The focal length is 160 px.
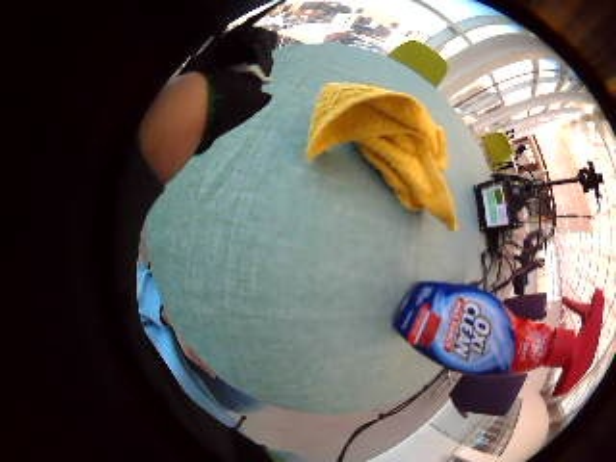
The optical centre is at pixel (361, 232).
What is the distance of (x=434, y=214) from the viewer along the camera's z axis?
19.2 centimetres

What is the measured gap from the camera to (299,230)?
15.2 cm

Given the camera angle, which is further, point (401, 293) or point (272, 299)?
point (401, 293)

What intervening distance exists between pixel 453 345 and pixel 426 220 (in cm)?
17.0

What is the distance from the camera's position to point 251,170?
13.6 centimetres

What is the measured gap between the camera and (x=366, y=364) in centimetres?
15.8

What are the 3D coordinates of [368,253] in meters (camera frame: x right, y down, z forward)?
(0.009, 0.023, 0.182)

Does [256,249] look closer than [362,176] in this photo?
Yes

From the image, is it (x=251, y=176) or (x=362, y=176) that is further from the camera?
(x=362, y=176)

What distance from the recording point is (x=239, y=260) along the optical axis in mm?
124

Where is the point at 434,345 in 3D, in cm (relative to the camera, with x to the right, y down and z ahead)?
(7.6, 11.7, 12.5)

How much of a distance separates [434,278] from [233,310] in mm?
262

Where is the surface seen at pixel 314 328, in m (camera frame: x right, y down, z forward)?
(-0.049, 0.102, 0.144)

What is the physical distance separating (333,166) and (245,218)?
0.12m

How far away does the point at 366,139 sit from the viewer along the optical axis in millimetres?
157

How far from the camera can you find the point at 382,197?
7.71 inches

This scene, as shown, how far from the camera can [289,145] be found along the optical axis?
0.510 feet

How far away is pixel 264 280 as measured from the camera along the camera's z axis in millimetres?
132

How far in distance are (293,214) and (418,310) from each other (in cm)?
17.6

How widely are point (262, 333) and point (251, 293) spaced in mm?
46

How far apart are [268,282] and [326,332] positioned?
0.08 m
